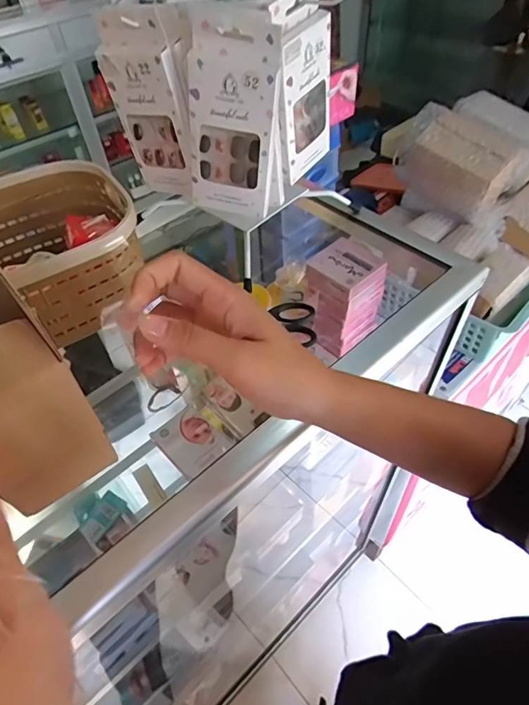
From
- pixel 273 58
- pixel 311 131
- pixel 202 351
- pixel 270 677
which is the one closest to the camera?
pixel 202 351

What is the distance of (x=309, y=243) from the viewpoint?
0.774m

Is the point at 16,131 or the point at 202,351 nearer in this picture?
the point at 202,351

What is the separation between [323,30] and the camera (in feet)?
1.257

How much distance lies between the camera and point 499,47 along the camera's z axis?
3.324ft

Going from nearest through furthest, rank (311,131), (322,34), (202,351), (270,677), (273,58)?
(202,351)
(273,58)
(322,34)
(311,131)
(270,677)

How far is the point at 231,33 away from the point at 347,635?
132.5 cm

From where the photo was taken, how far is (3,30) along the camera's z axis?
1352 mm

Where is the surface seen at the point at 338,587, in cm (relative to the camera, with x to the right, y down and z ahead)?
(20.4, 64.8, 121.7)

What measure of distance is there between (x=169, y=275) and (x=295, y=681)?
121.3 centimetres

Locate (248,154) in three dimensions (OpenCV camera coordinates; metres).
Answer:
(-0.013, -0.164, 0.380)

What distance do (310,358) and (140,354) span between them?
0.325 ft

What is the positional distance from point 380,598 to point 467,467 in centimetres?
107.8

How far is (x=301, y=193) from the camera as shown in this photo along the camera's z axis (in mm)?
543

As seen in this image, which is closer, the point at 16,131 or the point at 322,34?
the point at 322,34

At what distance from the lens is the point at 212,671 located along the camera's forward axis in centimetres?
92.9

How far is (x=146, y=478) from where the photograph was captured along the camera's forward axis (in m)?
0.794

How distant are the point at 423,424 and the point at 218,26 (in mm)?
310

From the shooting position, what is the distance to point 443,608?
1129mm

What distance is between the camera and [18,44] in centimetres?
135.5

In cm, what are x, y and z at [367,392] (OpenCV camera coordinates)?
(6.6, 2.6, 29.0)

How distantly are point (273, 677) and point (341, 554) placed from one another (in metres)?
0.355

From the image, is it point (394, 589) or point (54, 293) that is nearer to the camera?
point (54, 293)
